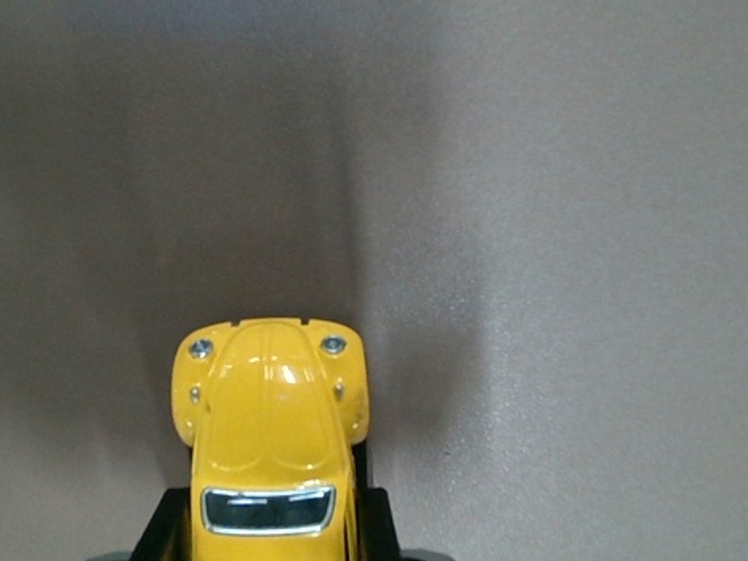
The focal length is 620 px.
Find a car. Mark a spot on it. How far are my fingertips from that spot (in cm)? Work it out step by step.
Where the fingertips would meet: pixel (277, 516), depth ≈ 16.4 cm
Car: pixel (269, 512), depth ≈ 12.4 cm
Forward = object depth − fingertip depth = 12.4 − 16.4 = -4.0 cm
Right of the fingertips ≈ 0.1 cm
Down from the fingertips ≈ -1.6 cm
Distance = √(forward² + right² + down²) = √((-4.0)² + 0.1² + (-1.6)²) = 4.3 cm
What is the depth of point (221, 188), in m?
0.15
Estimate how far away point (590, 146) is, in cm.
14.7
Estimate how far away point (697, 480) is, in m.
0.16
